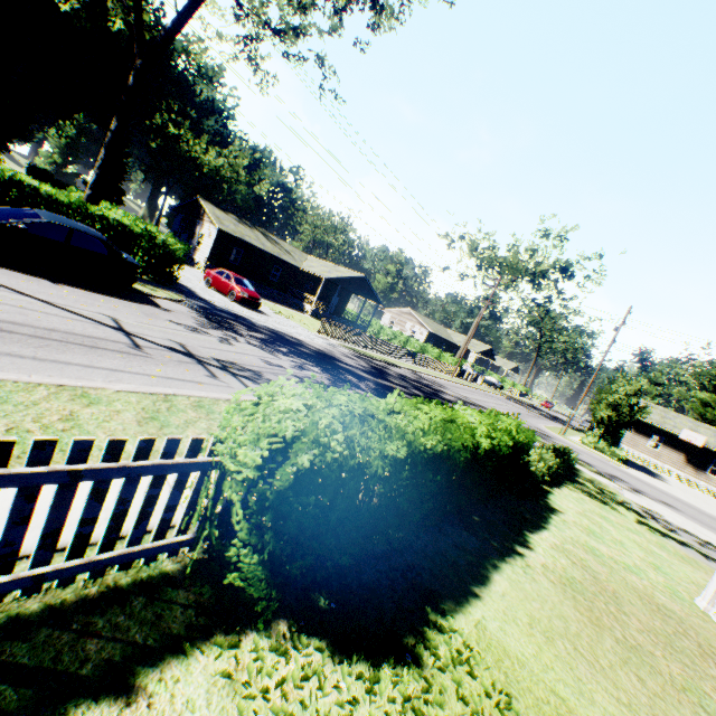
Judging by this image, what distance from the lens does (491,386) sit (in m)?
64.1

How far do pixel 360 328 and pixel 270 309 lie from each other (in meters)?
18.6

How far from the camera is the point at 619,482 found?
1917 centimetres

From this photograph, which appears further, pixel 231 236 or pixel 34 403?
pixel 231 236

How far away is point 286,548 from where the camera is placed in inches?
117

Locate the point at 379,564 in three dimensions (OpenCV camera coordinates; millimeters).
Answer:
(273, 2579, 4473)

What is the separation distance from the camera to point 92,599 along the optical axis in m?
2.69

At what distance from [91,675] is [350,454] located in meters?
2.26

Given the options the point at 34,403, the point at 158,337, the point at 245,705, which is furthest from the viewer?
the point at 158,337

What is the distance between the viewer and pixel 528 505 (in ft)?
30.1

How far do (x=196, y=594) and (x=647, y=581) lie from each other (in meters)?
9.29

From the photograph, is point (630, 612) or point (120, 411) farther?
point (630, 612)

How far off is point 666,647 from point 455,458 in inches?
176

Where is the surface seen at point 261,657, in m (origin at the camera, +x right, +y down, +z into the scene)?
(-0.75, 2.33, 2.79)

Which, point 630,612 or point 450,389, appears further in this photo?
point 450,389

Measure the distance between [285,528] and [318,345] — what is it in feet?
58.3

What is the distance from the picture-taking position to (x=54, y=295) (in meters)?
9.04

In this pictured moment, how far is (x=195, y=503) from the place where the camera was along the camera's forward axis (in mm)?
3180

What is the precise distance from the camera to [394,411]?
5059 millimetres

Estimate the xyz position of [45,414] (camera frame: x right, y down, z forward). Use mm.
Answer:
(-3777, 682, 4324)

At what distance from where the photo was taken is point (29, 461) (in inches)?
85.0

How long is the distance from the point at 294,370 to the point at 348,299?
37.7 metres

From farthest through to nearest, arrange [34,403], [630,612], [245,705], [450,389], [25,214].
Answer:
[450,389] → [25,214] → [630,612] → [34,403] → [245,705]
